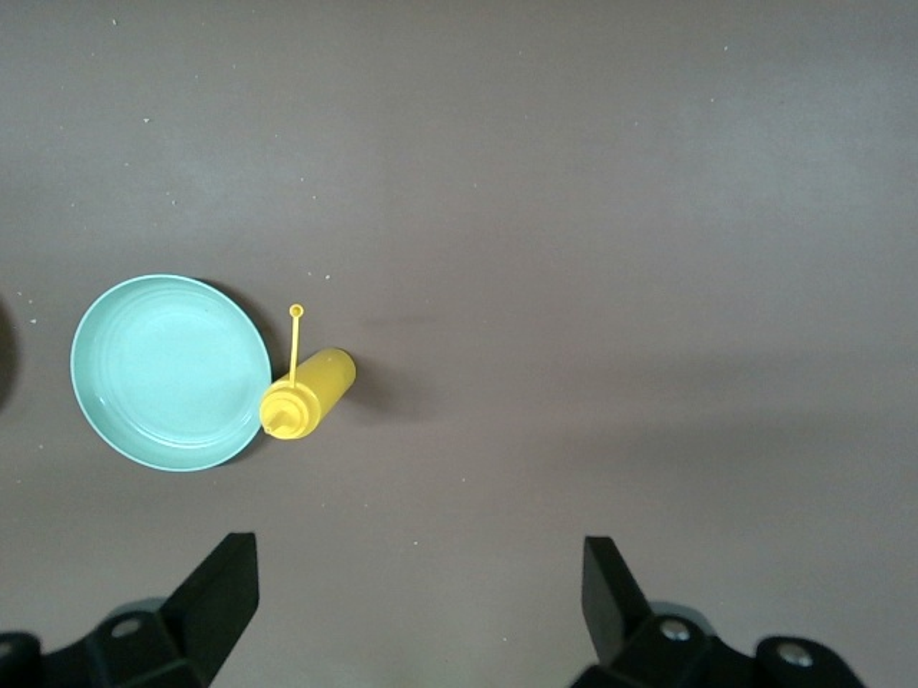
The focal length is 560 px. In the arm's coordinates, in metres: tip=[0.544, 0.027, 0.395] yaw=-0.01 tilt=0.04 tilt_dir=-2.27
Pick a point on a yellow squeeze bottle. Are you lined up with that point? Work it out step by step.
Yellow squeeze bottle: pixel (304, 394)
Where the gripper would land: (457, 348)
Gap right in the picture ≈ -0.111 m
Gap up in the picture ≈ -0.012 m
Picture right, in the arm's axes = (cos(yaw), sin(yaw)) = (cos(-0.01), sin(-0.01)) = (1.000, -0.010)
Picture up, in the arm's axes = (-sin(yaw), cos(yaw)) = (0.010, 1.000)
Move = gap right × picture right + gap up × picture up = -0.111 × (1.000, -0.010) + (-0.012) × (0.010, 1.000) = (-0.111, -0.011) m
Goal = tip + move = (0.544, 0.027) + (-0.111, -0.011) = (0.433, 0.016) m
Length of the move = √((-0.111)² + (-0.011)²) = 0.112 m
Lined up (within 0.02 m)? 0.112 ≥ 0.02, so no
